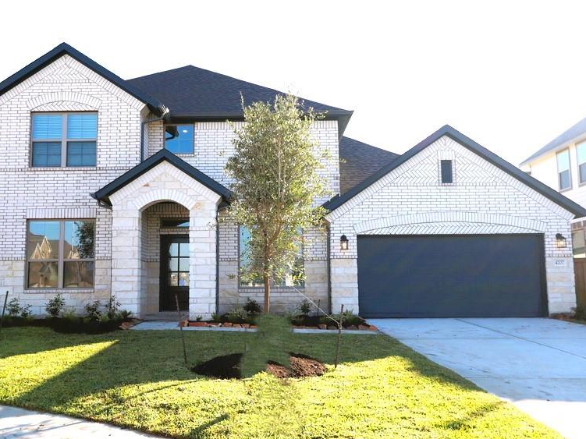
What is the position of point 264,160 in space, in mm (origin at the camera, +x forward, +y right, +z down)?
(9542, -542, -1100)

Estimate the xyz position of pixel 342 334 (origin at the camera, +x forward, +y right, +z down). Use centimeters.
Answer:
(1108, 103, 243)

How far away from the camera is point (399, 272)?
14.5 metres

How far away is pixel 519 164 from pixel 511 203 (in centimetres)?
1163

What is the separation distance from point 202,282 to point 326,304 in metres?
3.73

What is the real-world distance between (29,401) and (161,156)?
7.86 meters

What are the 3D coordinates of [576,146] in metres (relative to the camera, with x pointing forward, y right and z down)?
(20.98, 11.00, -2.87)

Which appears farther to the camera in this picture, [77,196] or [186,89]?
[186,89]

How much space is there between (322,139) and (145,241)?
6.01 metres

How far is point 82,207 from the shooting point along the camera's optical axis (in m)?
13.9

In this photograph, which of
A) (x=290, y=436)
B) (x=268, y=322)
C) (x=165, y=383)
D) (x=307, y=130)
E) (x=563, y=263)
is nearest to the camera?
(x=290, y=436)

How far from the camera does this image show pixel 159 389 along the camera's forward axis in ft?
20.5

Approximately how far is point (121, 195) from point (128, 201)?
243mm

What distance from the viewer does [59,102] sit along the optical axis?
46.6 feet

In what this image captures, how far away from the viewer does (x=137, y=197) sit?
42.2 feet

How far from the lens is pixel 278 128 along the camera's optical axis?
31.3ft

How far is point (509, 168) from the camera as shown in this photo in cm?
1472

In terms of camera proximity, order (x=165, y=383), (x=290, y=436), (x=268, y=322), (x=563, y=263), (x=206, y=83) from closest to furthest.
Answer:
(x=290, y=436) < (x=165, y=383) < (x=268, y=322) < (x=563, y=263) < (x=206, y=83)

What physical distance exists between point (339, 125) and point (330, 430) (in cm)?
1234

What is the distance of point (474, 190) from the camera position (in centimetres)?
1478

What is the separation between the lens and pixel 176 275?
15.2 meters

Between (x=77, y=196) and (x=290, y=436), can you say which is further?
(x=77, y=196)

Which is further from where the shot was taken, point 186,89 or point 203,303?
point 186,89
